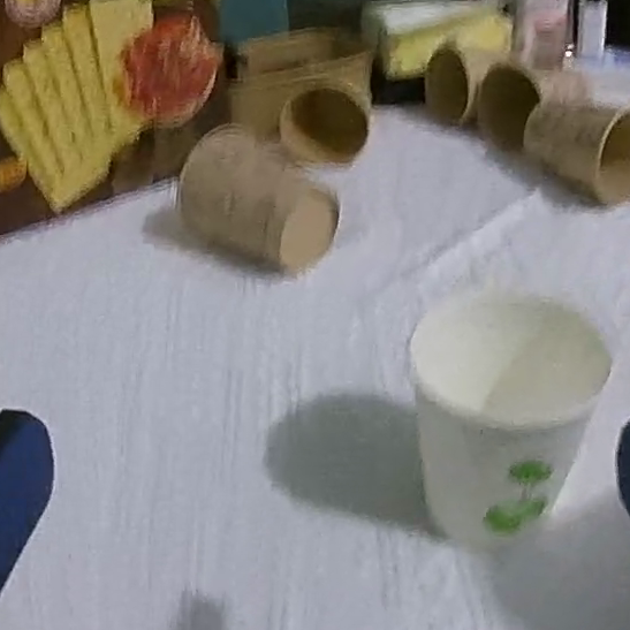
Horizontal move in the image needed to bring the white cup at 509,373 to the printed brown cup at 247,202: left.
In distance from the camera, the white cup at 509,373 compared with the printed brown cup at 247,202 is closer.
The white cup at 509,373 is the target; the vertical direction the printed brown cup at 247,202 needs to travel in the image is down.
